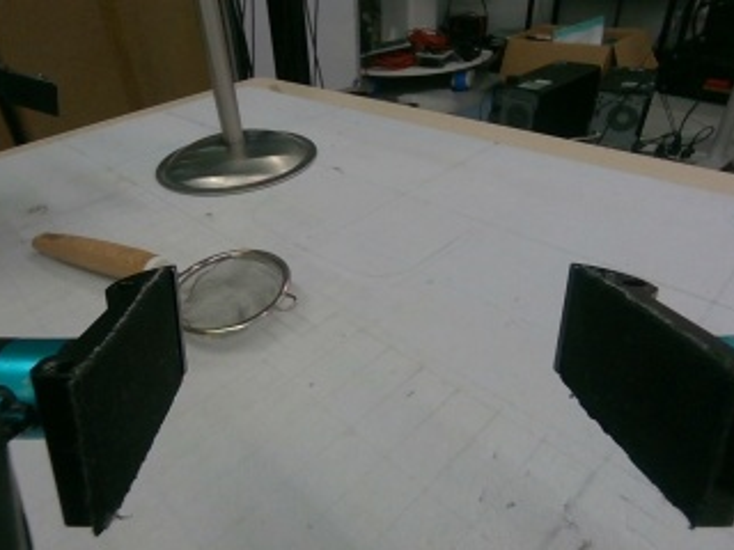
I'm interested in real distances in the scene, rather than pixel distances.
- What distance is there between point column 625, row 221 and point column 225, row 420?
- 27 cm
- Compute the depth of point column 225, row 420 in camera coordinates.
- 21 cm
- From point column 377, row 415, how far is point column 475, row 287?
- 10 cm
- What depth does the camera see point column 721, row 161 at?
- 193 cm
